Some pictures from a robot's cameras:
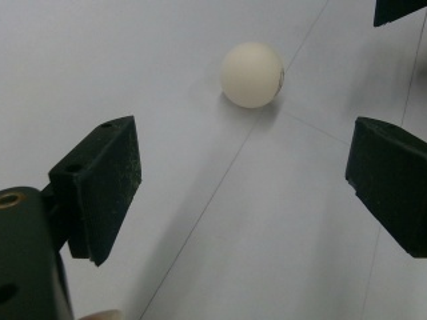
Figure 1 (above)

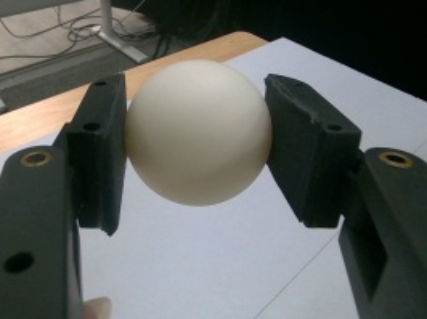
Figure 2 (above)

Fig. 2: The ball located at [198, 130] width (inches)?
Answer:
It measures about 1.7 inches.
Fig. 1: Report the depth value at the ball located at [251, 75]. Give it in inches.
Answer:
It's about 6.5 inches away.
